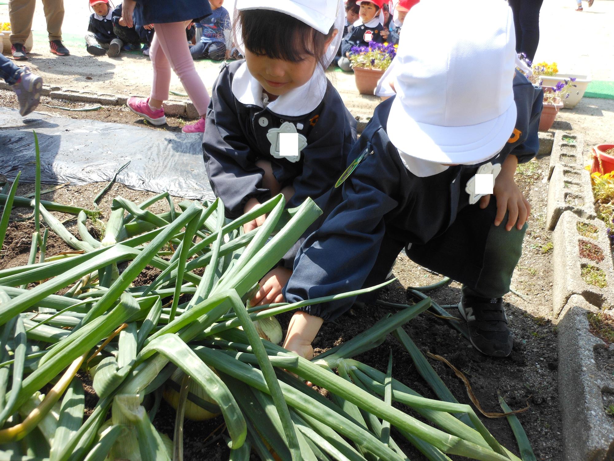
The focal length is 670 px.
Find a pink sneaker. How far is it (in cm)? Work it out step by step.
Pixel: (146, 110)
Opposite edges: (127, 99), (165, 122)
Span in the image = sqrt((165 - 127)^2 + (122 - 99)^2) = 44 px
Physical span: about 15.4 cm
Depth = focal length * physical span / span in the image = 670 * 15.4 / 44 = 234.5 cm
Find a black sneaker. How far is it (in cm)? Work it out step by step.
Pixel: (487, 325)
Opposite edges: (471, 296), (504, 356)
Span in the image = sqrt((504 - 471)^2 + (356 - 296)^2) = 68 px
Physical span: about 14.5 cm
Depth = focal length * physical span / span in the image = 670 * 14.5 / 68 = 142.9 cm
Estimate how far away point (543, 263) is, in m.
1.64
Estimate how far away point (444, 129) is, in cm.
117.7
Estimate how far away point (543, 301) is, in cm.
153.8
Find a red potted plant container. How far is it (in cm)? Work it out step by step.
Pixel: (371, 64)
Opposite edges: (358, 91), (382, 43)
Span in the image = sqrt((382 - 358)^2 + (91 - 43)^2) = 54 px
Physical span: about 24.0 cm
Depth = focal length * physical span / span in the image = 670 * 24.0 / 54 = 297.8 cm
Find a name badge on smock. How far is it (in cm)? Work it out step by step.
Pixel: (286, 142)
Opposite edges: (272, 128), (300, 157)
Span in the image = sqrt((300 - 272)^2 + (157 - 128)^2) = 40 px
Physical span: about 8.9 cm
Depth = focal length * physical span / span in the image = 670 * 8.9 / 40 = 149.1 cm
